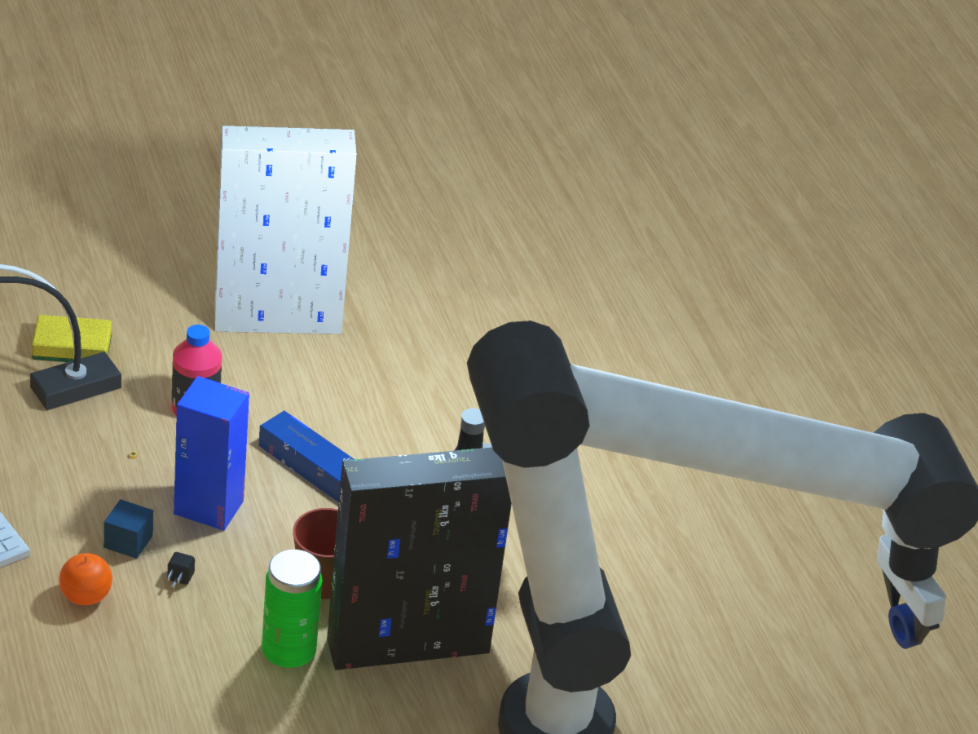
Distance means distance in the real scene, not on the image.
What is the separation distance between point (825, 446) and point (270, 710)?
2.432 feet

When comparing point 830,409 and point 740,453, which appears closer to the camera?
point 740,453

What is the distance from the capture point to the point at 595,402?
261.2 cm

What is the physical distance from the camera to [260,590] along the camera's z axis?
122.67 inches

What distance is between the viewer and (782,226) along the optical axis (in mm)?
3822

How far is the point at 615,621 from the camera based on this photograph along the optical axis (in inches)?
111.21

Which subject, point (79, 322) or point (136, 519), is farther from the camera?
point (79, 322)

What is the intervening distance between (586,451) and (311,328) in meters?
0.435

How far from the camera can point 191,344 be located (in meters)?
3.280

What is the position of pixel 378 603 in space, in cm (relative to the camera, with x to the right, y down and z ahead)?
(-13.1, 28.1, 296.6)

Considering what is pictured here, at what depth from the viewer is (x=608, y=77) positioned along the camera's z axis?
4090 millimetres

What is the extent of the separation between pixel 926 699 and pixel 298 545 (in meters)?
0.799

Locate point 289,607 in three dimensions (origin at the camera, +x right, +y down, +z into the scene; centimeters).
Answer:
(-23.5, 28.4, 294.7)

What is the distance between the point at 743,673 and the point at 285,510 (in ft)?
2.056

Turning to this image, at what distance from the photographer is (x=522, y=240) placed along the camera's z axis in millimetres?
3726

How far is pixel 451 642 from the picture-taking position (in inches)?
119.78
